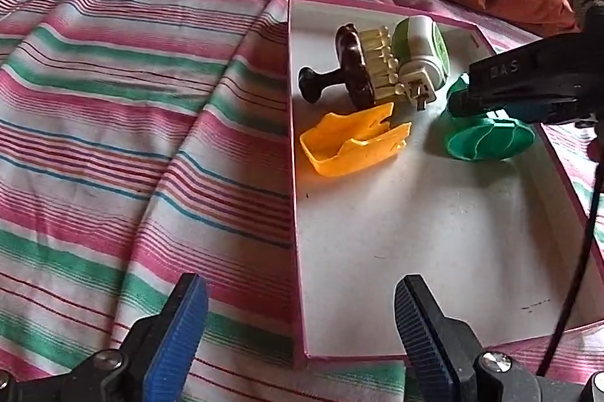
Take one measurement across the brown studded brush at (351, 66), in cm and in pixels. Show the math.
Actual size ≈ 6.5 cm
Endpoints: (298, 80), (394, 56)
Size in the image = √((394 - 298)² + (80 - 56)²) = 99 px
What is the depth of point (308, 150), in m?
0.229
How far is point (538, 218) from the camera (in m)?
0.242
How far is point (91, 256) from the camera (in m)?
0.186
